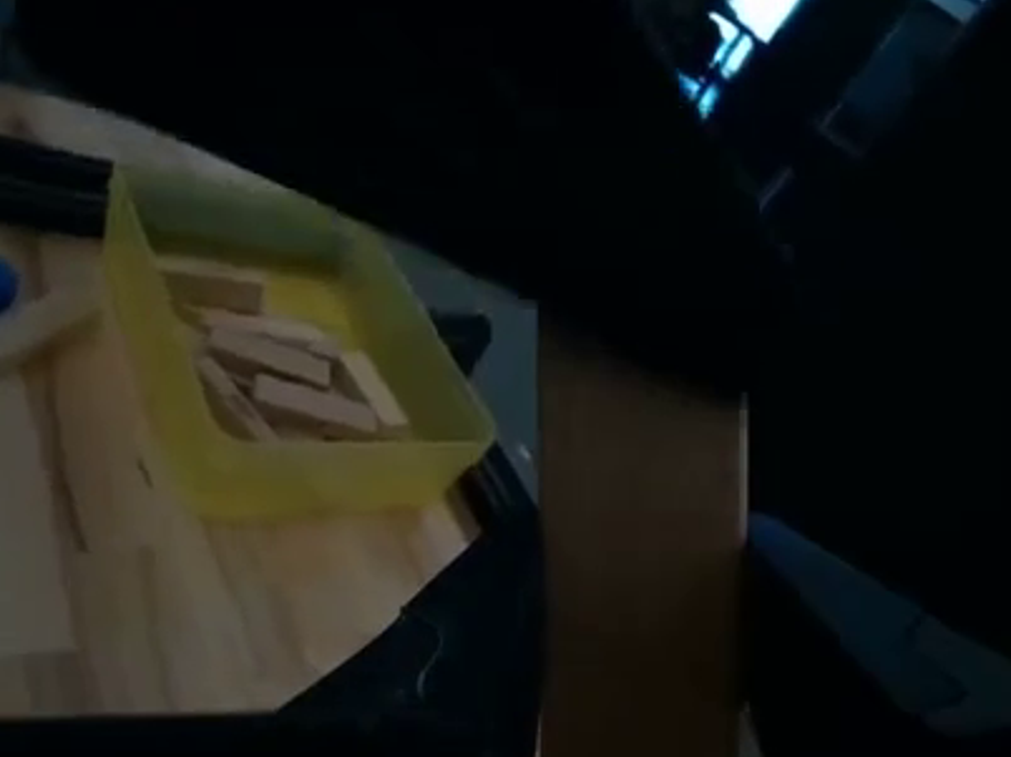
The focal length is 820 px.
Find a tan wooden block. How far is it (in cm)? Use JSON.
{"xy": [310, 408], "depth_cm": 50.0}
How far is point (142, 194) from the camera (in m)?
0.55
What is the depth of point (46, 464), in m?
0.41
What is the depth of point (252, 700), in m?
0.38
